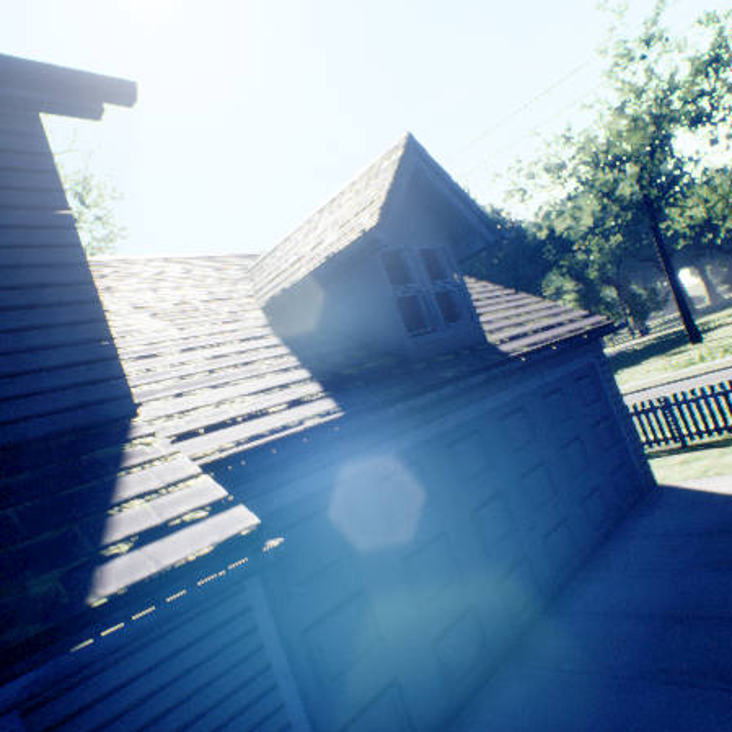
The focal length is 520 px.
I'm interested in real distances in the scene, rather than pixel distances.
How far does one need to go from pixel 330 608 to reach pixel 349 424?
176cm

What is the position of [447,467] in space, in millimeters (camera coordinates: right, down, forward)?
(1026, 1308, 6751)

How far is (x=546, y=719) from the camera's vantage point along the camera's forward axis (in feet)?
16.7

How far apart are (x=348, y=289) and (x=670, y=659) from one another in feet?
18.9

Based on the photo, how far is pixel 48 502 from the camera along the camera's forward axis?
118 inches

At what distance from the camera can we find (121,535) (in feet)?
9.44

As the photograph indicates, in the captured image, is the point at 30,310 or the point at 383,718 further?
the point at 383,718

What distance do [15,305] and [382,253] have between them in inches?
200

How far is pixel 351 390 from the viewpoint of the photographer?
5.95 meters

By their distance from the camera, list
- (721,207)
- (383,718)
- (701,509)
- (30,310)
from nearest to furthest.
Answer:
(30,310) → (383,718) → (701,509) → (721,207)

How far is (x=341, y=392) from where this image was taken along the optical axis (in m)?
5.86

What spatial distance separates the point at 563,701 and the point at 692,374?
23163 millimetres

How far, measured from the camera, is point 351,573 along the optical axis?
517cm

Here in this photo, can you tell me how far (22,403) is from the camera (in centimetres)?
356

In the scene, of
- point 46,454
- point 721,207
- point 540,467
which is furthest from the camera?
point 721,207

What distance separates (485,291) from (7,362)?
34.6ft

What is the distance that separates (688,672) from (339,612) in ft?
11.2

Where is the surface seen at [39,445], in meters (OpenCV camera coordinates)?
(-2.33, 0.57, 3.52)

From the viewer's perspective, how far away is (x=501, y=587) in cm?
674

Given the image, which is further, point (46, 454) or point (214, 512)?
point (46, 454)

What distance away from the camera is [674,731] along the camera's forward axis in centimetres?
450

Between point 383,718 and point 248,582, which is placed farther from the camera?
point 383,718

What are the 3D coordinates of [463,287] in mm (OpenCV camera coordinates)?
(1564, -1261, 8730)
